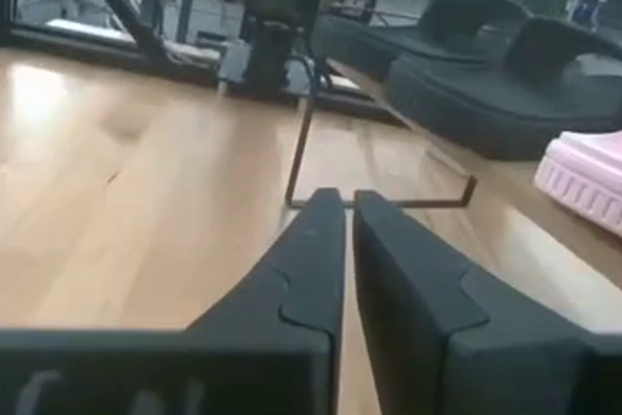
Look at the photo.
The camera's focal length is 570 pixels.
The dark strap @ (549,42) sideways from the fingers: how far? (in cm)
Right: 15.5cm

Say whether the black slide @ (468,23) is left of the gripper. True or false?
False

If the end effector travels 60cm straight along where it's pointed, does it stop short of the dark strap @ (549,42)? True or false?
False

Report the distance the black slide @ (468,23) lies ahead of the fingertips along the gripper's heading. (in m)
Approx. 0.330m

